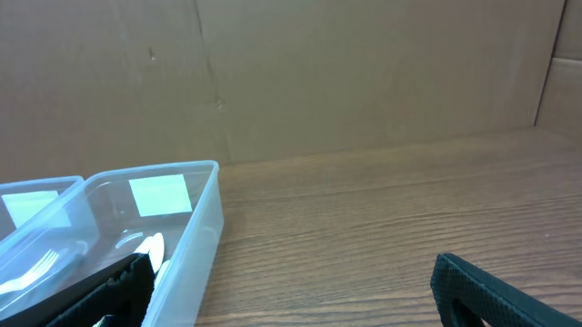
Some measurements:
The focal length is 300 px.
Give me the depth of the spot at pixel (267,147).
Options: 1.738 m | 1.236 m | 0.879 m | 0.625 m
0.625 m

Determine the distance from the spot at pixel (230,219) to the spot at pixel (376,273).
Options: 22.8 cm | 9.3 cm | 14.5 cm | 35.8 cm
22.8 cm

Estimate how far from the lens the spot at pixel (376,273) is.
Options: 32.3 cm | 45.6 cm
32.3 cm

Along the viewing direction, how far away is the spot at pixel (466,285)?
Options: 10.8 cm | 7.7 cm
7.7 cm

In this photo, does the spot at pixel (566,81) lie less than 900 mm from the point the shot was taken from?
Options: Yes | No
Yes

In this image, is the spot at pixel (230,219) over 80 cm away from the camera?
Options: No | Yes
No

